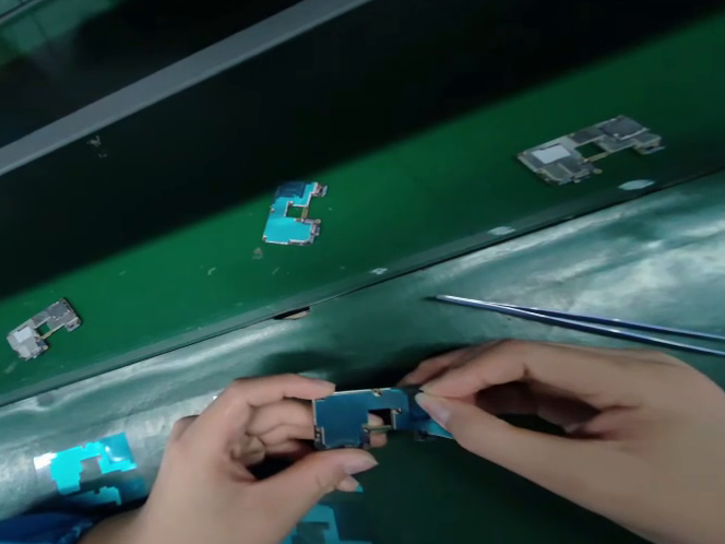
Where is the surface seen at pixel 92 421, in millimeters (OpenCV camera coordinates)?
(-181, 143, 199)

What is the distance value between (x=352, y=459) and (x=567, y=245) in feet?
0.65

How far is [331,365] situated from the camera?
9.04 inches

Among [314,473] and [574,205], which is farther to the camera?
[574,205]

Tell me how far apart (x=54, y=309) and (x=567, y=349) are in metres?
0.33

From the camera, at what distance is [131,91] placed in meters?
0.28

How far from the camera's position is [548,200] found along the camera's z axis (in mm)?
280

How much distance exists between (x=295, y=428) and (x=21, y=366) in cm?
23.5

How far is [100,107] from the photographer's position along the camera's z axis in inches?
10.89

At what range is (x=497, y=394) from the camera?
21.7 centimetres

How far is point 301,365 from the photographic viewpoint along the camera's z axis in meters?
0.23

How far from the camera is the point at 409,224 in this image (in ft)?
0.88

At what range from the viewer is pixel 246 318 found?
0.24m

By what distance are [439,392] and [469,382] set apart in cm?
1.5

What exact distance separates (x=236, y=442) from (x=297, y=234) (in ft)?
0.57

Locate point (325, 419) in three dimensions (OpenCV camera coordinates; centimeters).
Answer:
(-1.8, 9.6, 18.1)

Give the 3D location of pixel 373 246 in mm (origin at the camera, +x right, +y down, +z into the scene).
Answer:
(6, -24, 262)

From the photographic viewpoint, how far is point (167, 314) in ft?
0.77

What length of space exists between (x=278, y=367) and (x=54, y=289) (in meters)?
0.22

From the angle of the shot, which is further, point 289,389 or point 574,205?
point 574,205
